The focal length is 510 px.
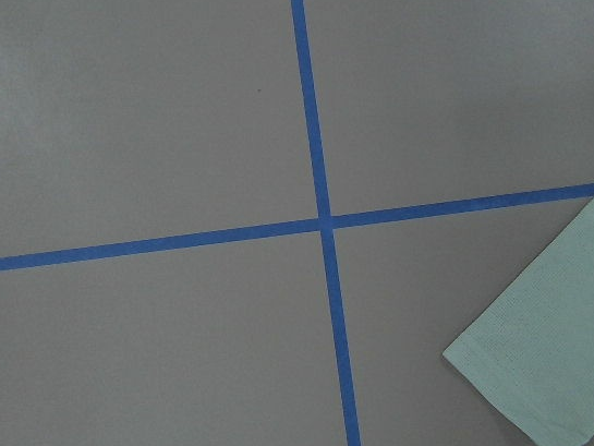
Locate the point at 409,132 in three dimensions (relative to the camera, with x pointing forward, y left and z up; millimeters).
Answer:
(402, -89, 72)

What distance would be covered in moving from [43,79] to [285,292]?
0.847 feet

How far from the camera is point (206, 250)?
1.298 ft

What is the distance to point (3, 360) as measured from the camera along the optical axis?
391mm

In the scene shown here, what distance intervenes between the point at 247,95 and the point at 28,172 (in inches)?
7.19

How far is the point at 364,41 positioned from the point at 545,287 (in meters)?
0.240

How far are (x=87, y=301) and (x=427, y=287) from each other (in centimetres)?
26.2

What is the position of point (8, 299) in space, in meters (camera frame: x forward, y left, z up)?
(0.396, 0.222, -0.059)

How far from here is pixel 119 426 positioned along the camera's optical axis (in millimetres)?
384

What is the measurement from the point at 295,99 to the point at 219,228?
0.390ft

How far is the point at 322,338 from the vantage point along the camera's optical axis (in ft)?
1.267

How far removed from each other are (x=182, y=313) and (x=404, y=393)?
0.180 m

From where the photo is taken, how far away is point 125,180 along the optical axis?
1.324 feet

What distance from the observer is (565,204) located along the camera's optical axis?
0.393 metres

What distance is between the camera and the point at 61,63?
0.415 metres

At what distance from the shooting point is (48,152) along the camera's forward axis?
0.407m

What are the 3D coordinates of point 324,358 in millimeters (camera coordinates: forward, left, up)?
(385, -21, -103)

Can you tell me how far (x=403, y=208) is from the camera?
39.5 centimetres
